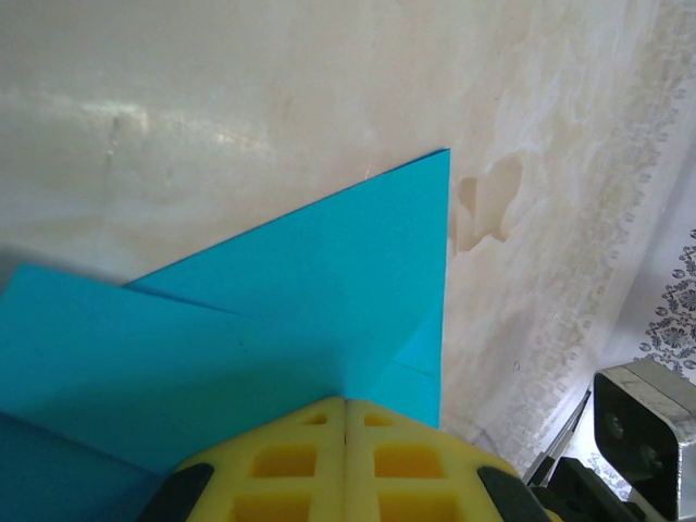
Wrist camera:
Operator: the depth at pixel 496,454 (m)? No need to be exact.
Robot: Pixel 496,454 sits about 0.26 m away.
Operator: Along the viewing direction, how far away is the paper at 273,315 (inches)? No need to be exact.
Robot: Its depth is about 3 in.
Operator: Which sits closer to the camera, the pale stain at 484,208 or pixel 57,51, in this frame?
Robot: Pixel 57,51 is the nearer one.
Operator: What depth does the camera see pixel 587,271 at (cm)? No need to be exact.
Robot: About 28 cm from the camera.
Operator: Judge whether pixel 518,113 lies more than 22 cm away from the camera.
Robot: No.
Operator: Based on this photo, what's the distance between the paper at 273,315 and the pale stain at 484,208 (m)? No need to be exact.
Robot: roughly 0.07 m
